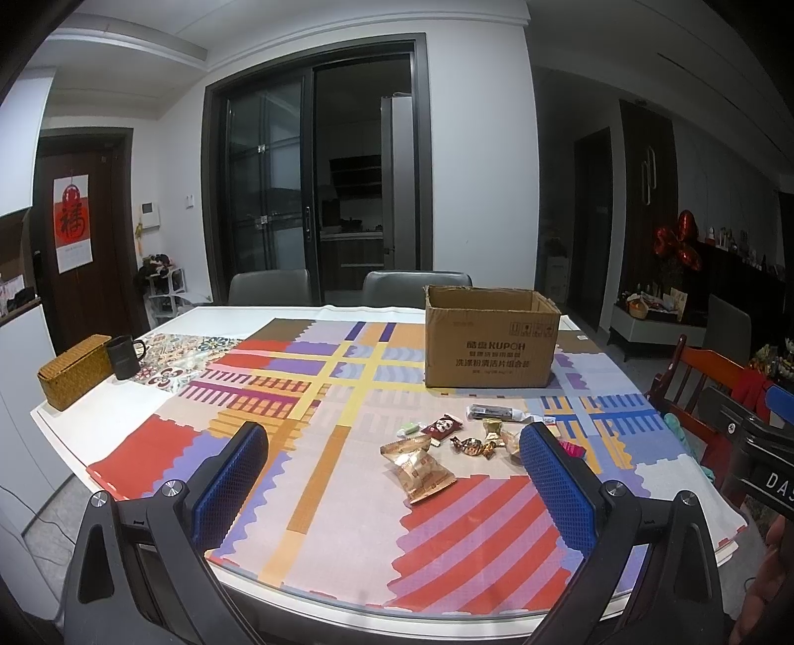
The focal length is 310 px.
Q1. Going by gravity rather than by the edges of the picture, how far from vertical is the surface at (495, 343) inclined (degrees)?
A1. 2 degrees

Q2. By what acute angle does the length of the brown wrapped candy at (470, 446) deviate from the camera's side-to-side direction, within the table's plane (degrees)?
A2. 11 degrees

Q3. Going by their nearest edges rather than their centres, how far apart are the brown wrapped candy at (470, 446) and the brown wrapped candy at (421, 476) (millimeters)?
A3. 38 mm

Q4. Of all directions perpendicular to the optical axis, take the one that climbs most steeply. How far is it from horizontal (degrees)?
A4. 69 degrees

